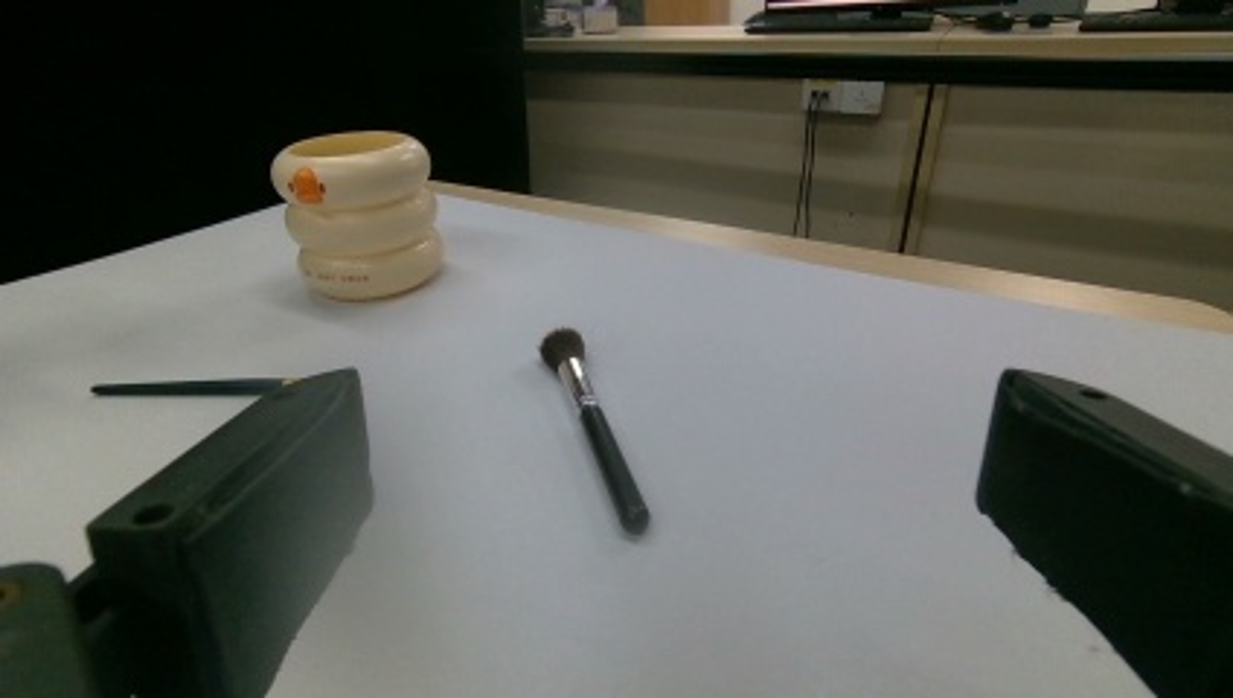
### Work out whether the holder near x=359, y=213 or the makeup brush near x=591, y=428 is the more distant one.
The holder

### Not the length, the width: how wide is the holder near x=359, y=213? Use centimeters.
About 9.6 cm

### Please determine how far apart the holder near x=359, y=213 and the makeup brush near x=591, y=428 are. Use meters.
About 0.232 m

